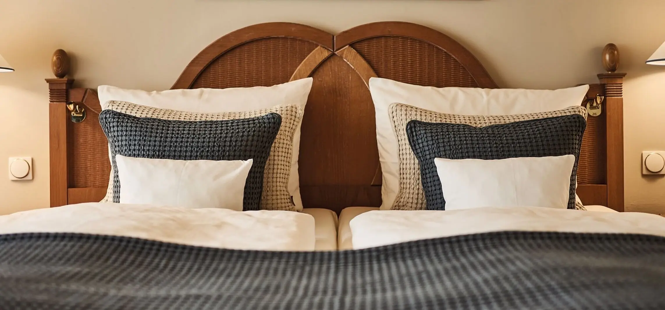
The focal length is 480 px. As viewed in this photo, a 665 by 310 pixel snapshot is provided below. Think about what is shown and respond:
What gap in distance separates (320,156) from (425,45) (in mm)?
614

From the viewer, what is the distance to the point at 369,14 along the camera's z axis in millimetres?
1924

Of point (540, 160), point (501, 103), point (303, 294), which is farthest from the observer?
point (501, 103)

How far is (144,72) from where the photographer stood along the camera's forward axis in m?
1.93

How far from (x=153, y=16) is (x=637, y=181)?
2101 mm

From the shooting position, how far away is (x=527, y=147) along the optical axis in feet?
4.64

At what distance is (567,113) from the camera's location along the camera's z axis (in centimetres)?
159

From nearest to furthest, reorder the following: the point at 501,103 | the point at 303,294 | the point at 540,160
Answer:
the point at 303,294
the point at 540,160
the point at 501,103

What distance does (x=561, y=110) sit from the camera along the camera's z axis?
1610 millimetres

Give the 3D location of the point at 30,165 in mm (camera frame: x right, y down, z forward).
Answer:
(-1225, 42, 1925)

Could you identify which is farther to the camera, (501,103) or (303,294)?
(501,103)

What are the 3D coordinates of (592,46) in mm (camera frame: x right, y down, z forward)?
(1075, -449, 1963)

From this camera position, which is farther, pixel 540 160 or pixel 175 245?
pixel 540 160

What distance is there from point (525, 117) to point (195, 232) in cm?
115

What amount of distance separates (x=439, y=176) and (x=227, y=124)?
26.0 inches

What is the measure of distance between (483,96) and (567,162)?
47 cm

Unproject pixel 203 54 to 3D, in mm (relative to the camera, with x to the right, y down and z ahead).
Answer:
(-511, -399, 1884)

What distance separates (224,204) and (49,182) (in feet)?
3.39

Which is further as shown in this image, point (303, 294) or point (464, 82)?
point (464, 82)

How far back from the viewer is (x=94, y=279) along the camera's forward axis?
2.27ft

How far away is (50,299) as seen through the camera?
0.61 m

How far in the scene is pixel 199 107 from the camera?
1.70m

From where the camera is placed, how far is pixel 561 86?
1963 millimetres
